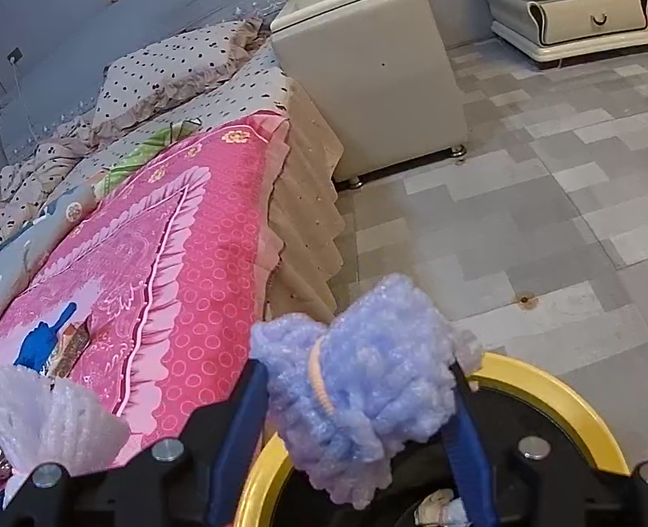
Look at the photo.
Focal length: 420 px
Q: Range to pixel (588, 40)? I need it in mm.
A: 1351 millimeters
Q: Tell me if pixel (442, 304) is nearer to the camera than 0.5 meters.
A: no
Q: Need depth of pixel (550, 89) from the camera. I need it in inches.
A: 54.4 inches
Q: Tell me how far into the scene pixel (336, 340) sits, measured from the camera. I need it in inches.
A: 4.1 inches
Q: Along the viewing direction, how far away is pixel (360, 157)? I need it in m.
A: 1.297 meters
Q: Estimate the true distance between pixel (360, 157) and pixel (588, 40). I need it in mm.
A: 1174 millimeters
